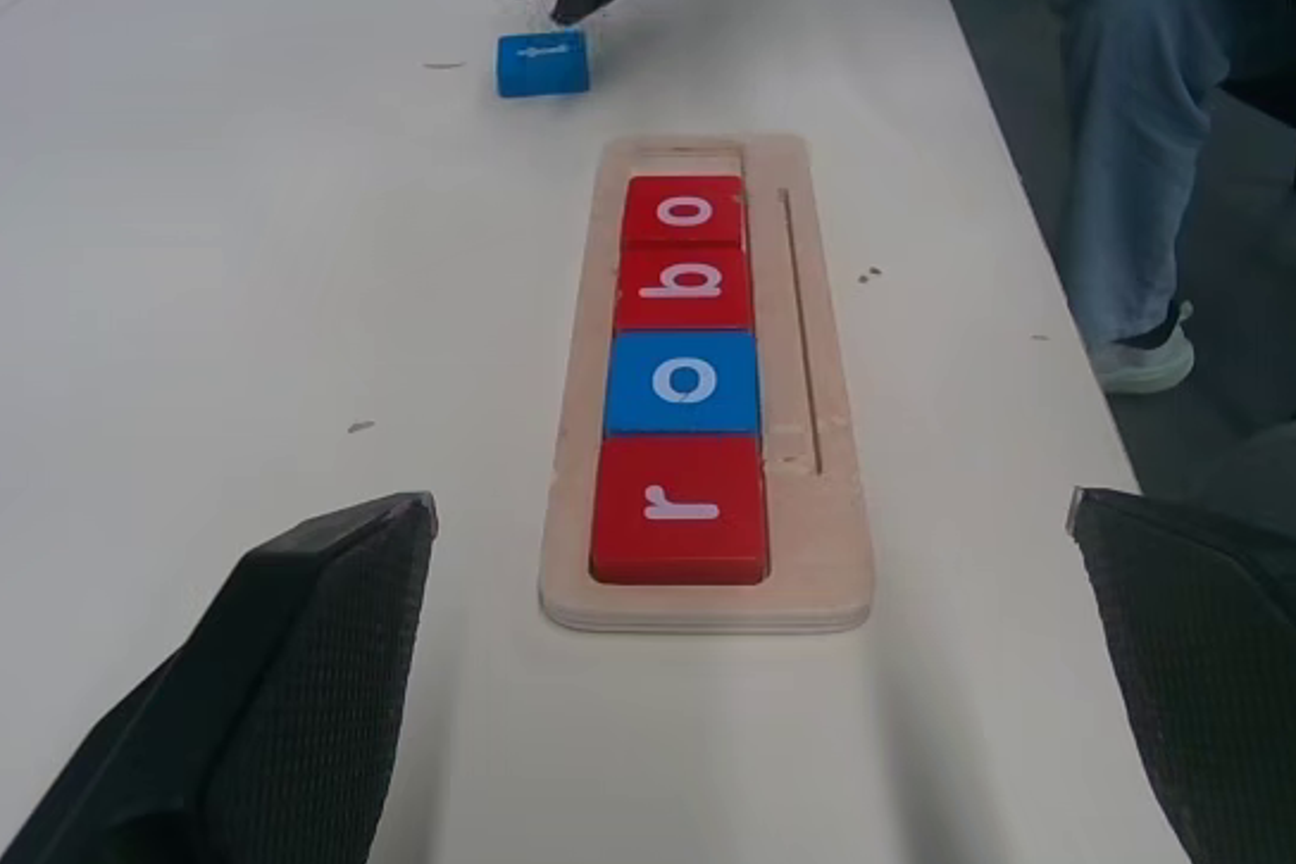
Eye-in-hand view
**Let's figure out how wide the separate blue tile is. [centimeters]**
3.2 centimeters

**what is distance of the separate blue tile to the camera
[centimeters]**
31.2 centimeters

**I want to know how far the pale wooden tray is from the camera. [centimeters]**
17.6 centimeters

